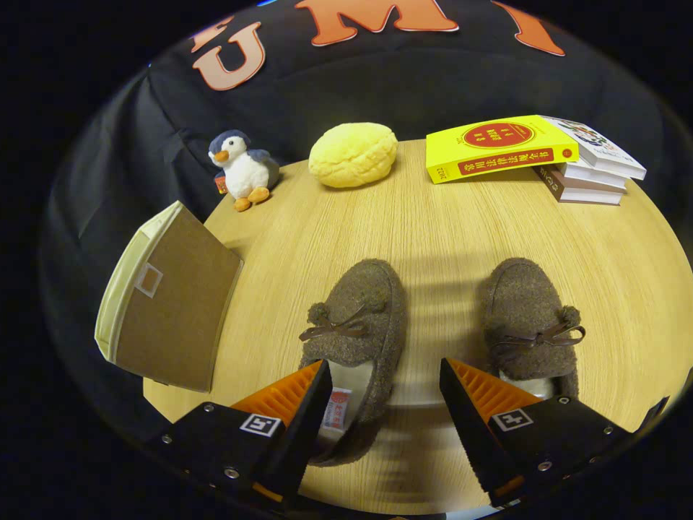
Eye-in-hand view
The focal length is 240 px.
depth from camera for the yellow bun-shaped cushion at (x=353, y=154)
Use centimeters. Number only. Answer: 36.3
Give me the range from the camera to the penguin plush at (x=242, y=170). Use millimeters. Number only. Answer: 489
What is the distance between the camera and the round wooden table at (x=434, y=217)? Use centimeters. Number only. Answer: 31.9
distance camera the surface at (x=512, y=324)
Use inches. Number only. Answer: 5.3
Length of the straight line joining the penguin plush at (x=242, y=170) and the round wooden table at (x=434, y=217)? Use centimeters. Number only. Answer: 44.8
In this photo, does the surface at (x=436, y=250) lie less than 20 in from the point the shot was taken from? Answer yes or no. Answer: Yes
